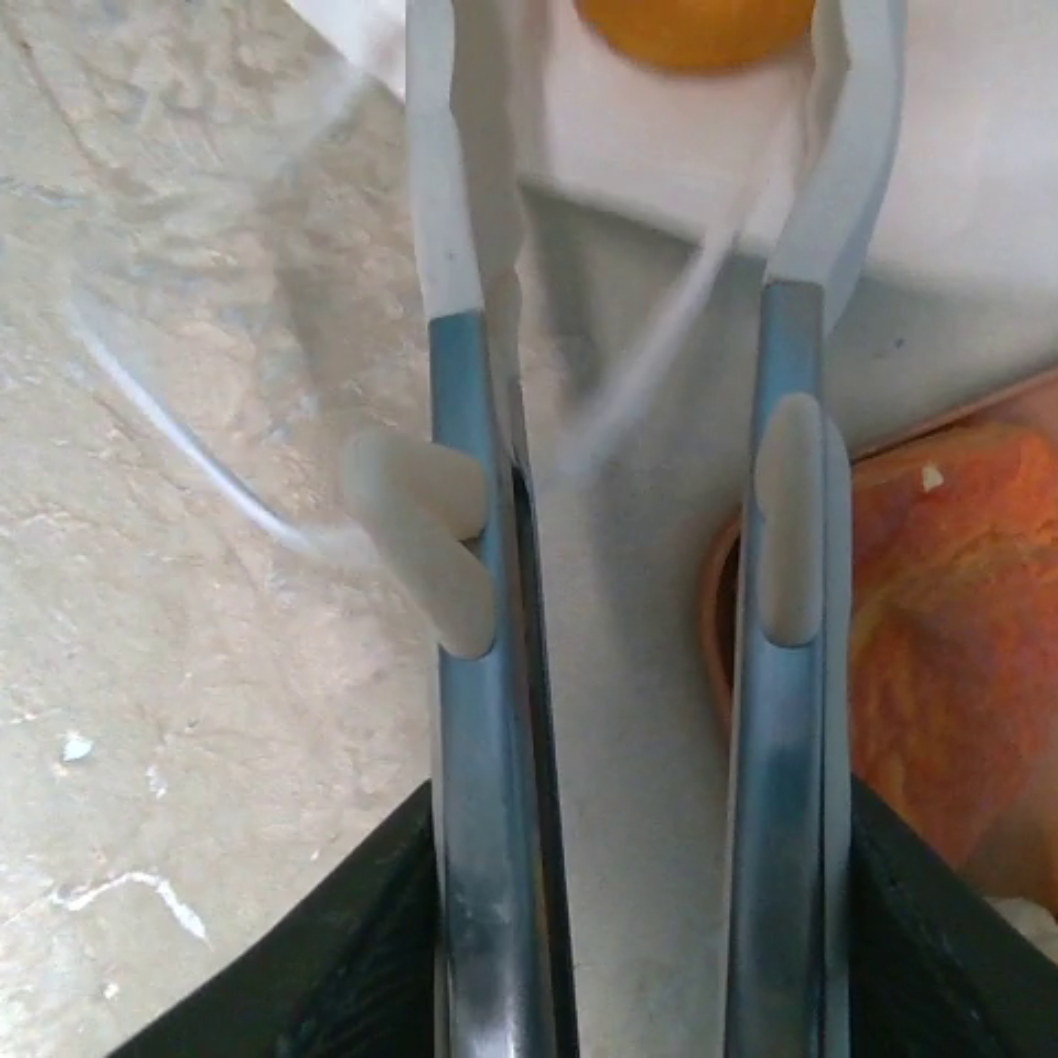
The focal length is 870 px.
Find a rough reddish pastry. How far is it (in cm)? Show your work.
Pixel: (970, 578)
Edge pixels: (967, 858), (978, 427)
Apparent size = √((978 - 967)² + (858 - 427)²) = 431 px
Actual size ≈ 11.2 cm
Distance = focal length · actual size / apparent size = 870 · 11.2 / 431 = 22.6 cm
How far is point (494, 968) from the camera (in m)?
0.073
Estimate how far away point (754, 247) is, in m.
0.223
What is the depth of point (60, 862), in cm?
16.3
